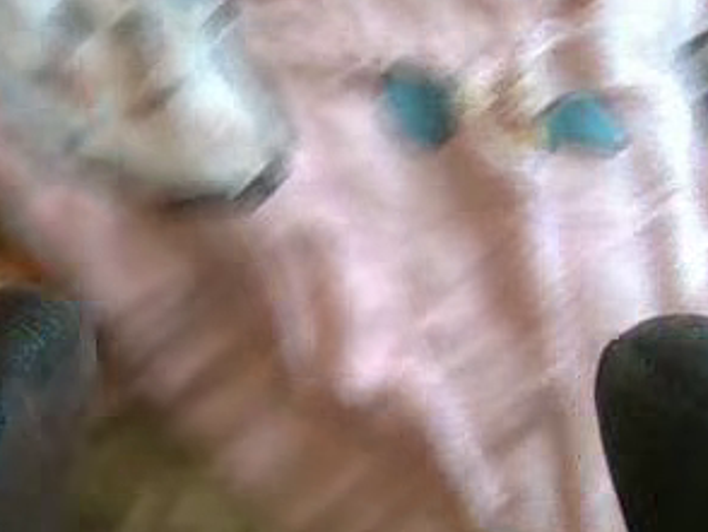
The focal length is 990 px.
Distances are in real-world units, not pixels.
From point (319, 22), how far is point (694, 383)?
1.586 ft

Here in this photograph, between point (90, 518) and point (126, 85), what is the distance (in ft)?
0.625

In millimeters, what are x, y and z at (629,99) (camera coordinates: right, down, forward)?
(153, -92, 557)

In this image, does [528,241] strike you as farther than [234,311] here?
Yes

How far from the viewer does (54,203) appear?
1.248 feet

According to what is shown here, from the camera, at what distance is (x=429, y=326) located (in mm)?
428

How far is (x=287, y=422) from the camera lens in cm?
39.7

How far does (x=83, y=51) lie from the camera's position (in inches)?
16.56

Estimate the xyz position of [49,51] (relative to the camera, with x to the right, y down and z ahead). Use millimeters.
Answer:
(-132, -92, 411)

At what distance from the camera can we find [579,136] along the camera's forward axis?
53.1cm

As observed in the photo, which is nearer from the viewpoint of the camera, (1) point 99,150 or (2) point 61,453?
(2) point 61,453

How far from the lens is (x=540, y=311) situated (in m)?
0.436

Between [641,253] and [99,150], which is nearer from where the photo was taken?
[99,150]

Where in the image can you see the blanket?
(417,208)

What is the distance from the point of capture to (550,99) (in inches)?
21.54

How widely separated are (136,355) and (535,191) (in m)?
0.215

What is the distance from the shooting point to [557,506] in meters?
0.380

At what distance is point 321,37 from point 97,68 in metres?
0.153
